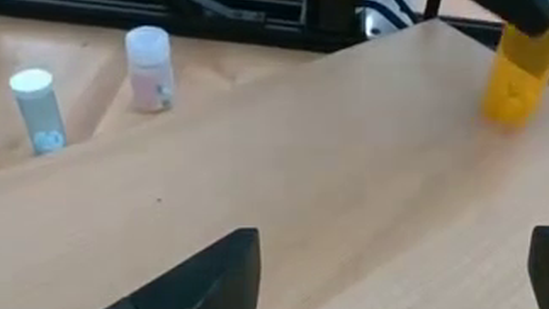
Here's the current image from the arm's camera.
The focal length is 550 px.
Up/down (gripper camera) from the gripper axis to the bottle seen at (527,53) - up
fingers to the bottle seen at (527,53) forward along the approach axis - 12 cm
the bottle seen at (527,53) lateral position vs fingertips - right by 6 cm
